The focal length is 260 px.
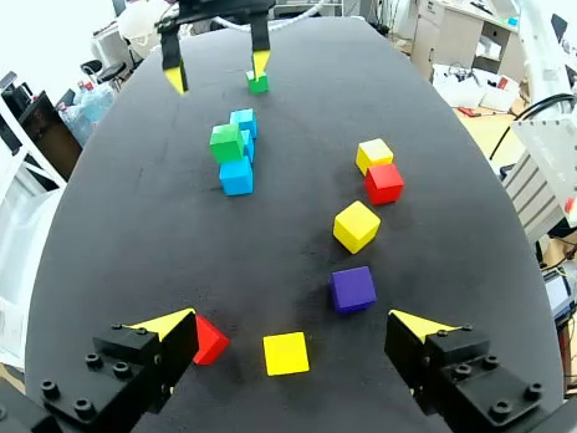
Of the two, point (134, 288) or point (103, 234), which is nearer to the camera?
point (134, 288)

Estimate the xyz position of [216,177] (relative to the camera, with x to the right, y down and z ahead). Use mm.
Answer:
(-86, -47, 307)

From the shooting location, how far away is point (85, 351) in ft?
0.64

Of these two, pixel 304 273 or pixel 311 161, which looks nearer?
pixel 304 273

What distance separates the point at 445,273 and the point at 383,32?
272.7 cm

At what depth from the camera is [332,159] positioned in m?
0.31

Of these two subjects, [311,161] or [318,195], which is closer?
[318,195]

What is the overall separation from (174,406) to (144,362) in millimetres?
176

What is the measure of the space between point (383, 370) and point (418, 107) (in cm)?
37.7

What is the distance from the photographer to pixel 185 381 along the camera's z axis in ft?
0.61

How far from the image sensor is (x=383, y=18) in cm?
201.9

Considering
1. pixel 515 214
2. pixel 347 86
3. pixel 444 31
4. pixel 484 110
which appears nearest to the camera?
pixel 515 214

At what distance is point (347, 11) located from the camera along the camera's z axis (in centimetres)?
217.7

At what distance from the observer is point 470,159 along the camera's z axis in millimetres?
295

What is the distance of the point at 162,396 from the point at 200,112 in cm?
41.0

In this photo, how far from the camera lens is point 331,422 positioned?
0.526ft

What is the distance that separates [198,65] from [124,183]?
357 mm

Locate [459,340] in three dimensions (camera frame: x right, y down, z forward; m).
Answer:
(0.053, 0.038, 0.062)

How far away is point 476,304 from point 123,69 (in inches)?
105.13

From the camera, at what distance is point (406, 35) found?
2.05 meters

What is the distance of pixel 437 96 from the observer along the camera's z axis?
0.38 metres

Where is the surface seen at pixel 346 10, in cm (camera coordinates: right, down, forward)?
(62.6, -225.8, 216.6)

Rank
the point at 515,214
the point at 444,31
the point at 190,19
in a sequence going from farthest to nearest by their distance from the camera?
1. the point at 444,31
2. the point at 515,214
3. the point at 190,19
